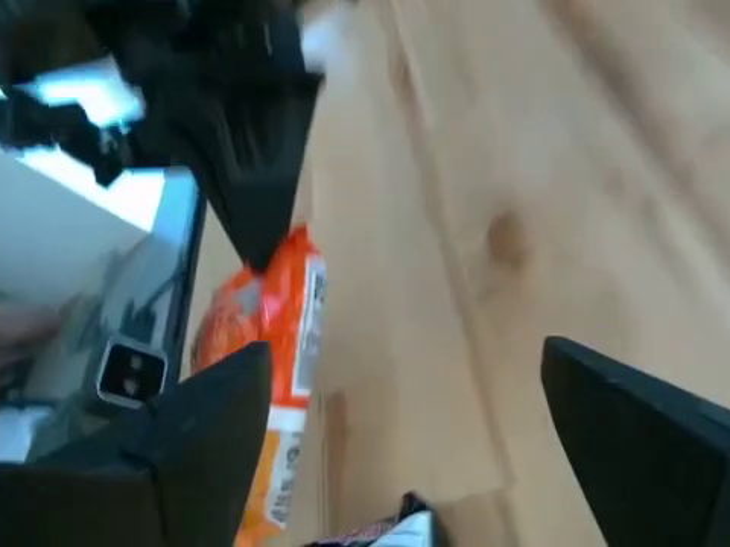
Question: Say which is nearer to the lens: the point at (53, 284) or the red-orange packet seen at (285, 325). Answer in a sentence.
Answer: Of the red-orange packet seen at (285, 325) and the point at (53, 284), the one nearer the lens is the red-orange packet seen at (285, 325).

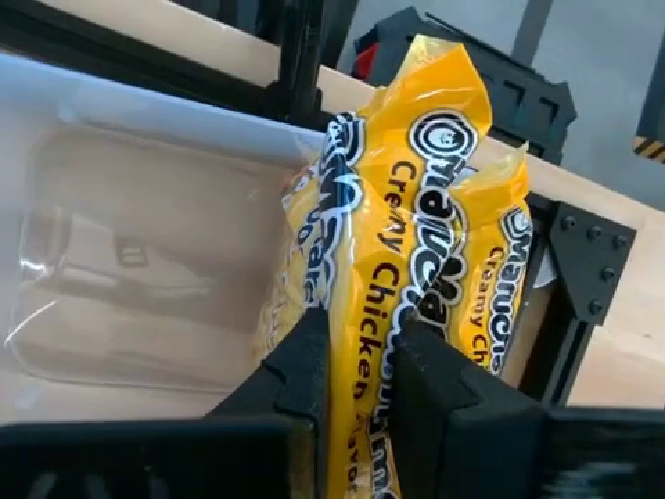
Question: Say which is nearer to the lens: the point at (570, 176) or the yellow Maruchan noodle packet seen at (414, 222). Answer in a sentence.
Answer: Of the yellow Maruchan noodle packet seen at (414, 222) and the point at (570, 176), the one nearer the lens is the yellow Maruchan noodle packet seen at (414, 222).

